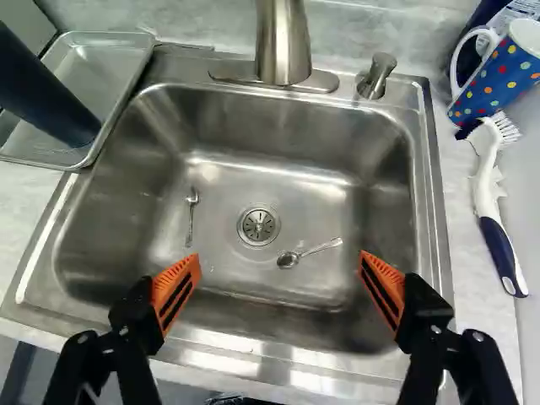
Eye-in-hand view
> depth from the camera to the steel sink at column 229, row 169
It's roughly 56.4 centimeters from the lens.
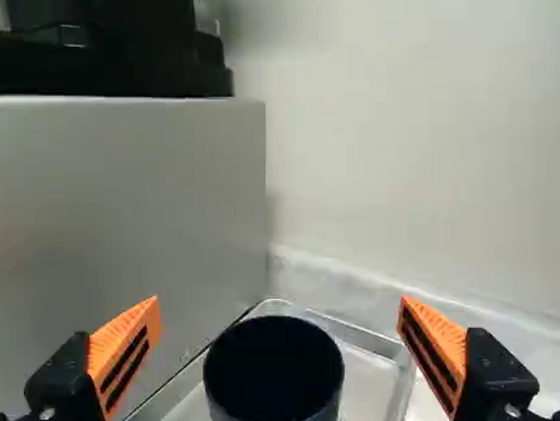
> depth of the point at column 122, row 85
It's roughly 26.1 centimeters from the lens.
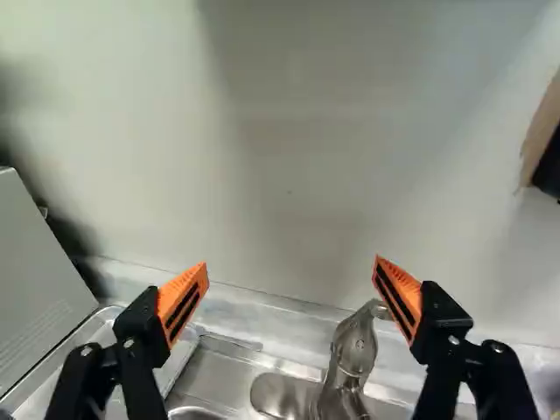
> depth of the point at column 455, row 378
It's roughly 8.8 centimeters from the lens.
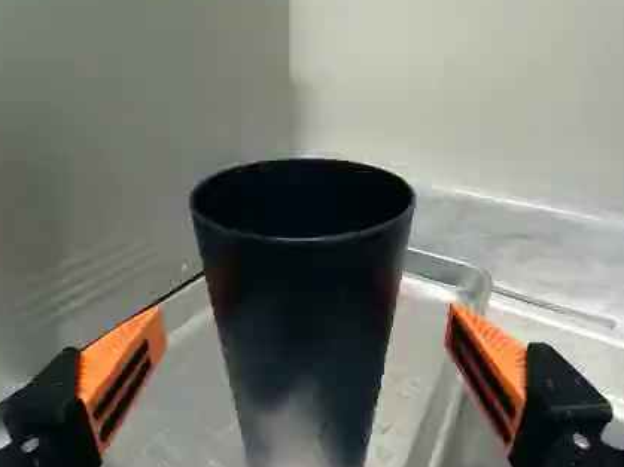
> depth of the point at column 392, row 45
It's roughly 37.5 centimeters from the lens.
